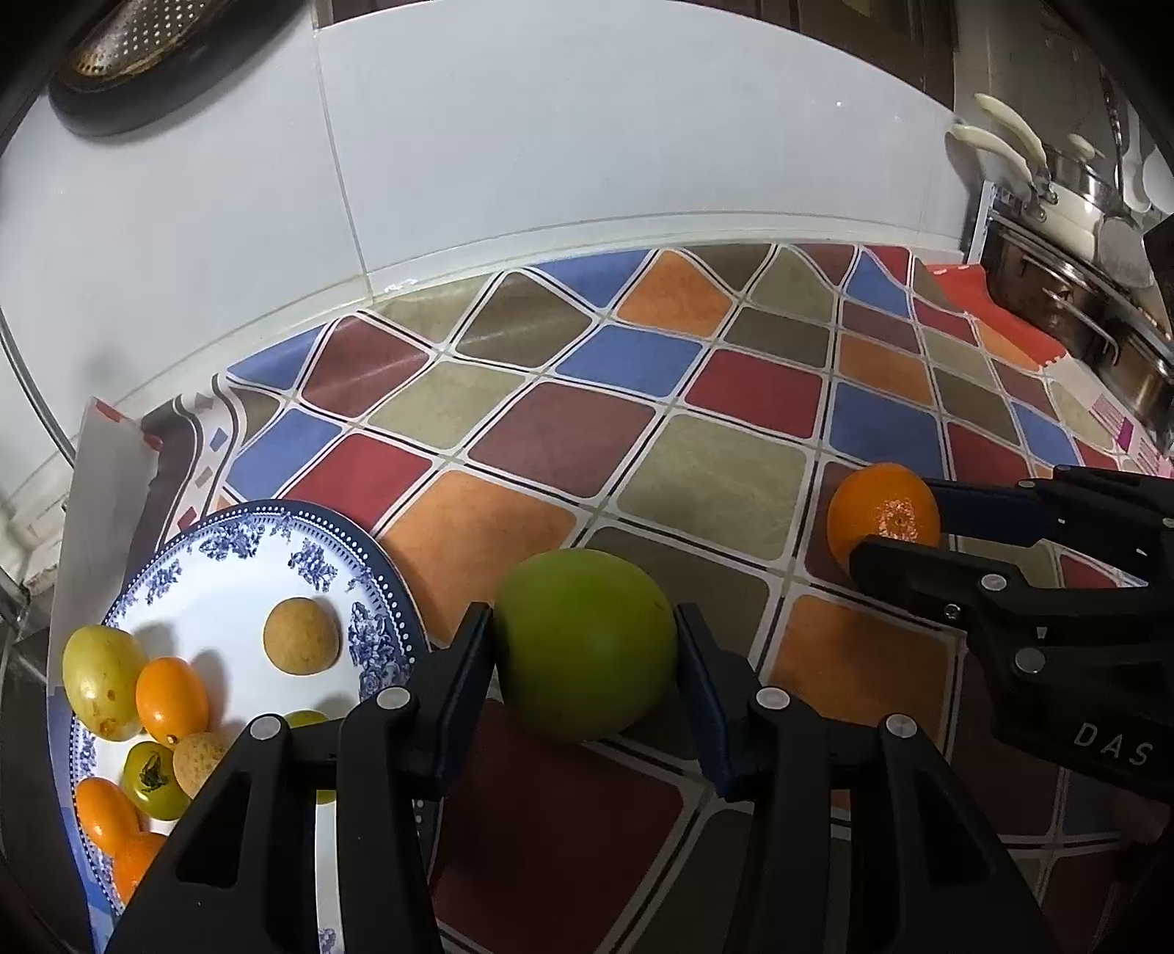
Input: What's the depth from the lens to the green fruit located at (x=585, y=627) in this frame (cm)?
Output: roughly 9 centimeters
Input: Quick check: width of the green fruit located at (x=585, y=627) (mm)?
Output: roughly 42 millimeters
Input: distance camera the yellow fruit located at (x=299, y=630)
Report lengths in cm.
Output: roughly 12 centimeters
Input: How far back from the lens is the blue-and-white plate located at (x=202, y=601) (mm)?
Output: roughly 147 millimeters
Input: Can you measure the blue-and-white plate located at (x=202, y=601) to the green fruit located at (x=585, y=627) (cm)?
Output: roughly 18 centimeters
